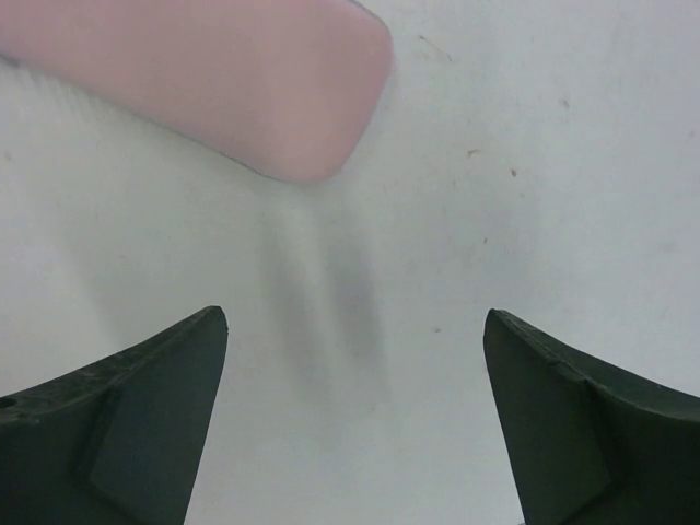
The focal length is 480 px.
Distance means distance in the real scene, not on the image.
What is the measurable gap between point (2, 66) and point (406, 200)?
7.60 inches

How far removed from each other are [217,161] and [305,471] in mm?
216

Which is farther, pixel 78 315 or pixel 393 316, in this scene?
pixel 393 316

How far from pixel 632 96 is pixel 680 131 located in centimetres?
4.5

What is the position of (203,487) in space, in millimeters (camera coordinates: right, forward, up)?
(-95, 311, -147)

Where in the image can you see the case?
(210, 77)

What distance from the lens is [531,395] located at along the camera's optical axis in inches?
4.27

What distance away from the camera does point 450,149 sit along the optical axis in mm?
255

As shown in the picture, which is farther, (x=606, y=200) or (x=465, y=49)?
(x=606, y=200)

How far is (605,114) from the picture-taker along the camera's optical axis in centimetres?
26.5

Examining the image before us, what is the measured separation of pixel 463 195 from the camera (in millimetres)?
267

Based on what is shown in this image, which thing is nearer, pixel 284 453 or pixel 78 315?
pixel 78 315

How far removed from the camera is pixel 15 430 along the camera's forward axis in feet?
0.197

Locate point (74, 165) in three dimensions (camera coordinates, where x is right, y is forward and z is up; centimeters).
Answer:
(-12.7, 22.1, 4.5)

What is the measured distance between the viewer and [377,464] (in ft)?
1.104

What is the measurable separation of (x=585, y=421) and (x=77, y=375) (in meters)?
0.094

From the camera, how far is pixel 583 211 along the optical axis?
0.945 feet

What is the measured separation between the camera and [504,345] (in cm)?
12.8
